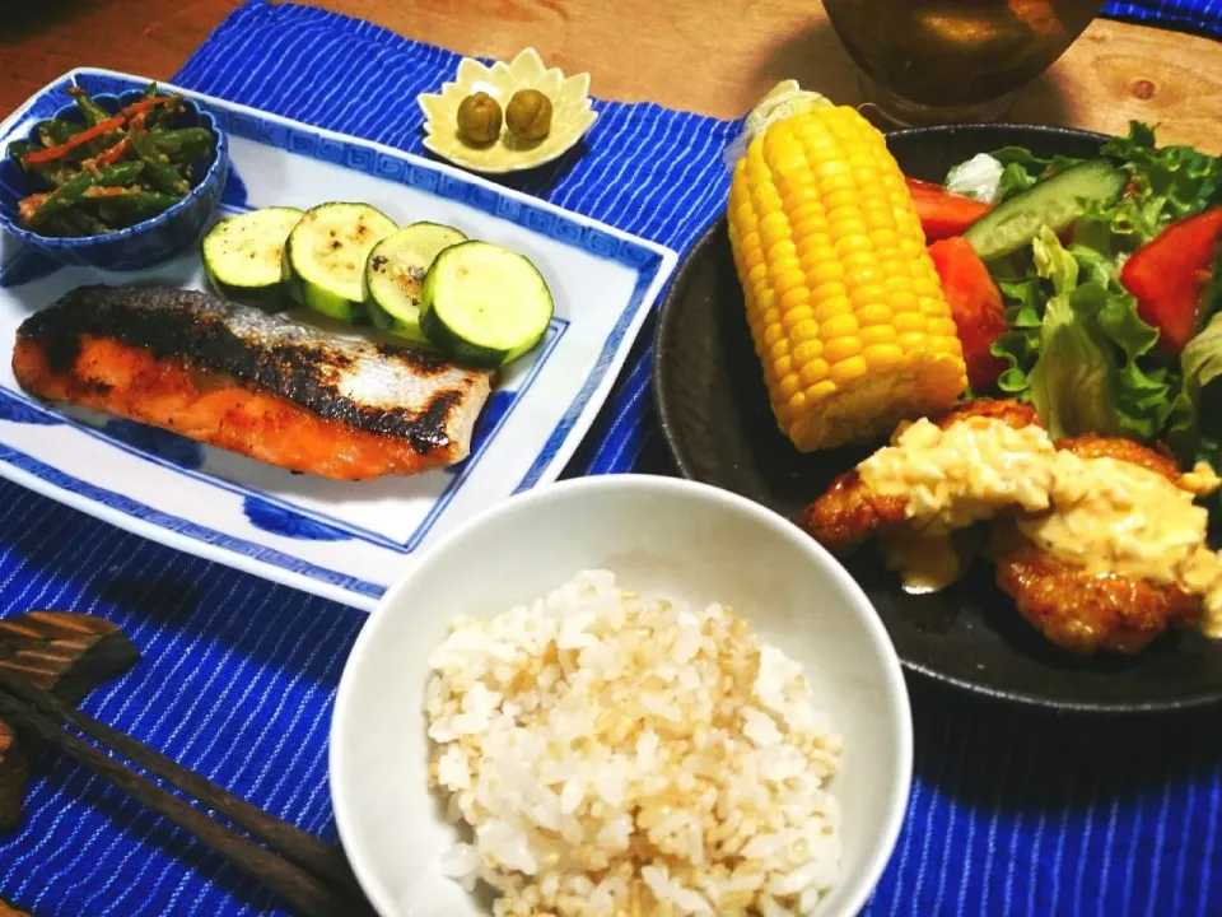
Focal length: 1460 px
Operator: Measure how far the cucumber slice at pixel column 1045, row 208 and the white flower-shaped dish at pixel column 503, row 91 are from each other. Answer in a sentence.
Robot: It comes to 22.0 centimetres.
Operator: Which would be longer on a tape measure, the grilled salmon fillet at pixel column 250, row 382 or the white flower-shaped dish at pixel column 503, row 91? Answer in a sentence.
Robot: It'd be the grilled salmon fillet.
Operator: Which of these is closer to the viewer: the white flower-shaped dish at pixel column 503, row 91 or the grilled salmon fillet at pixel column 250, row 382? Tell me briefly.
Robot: the grilled salmon fillet
